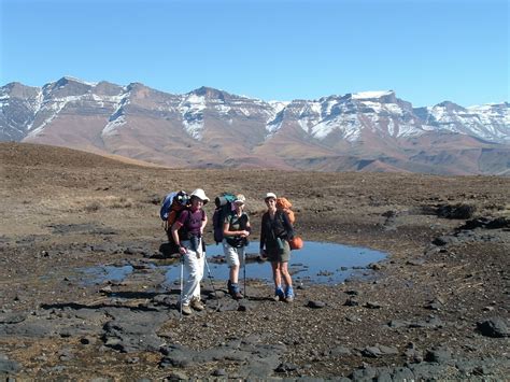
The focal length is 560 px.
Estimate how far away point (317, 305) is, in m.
11.500
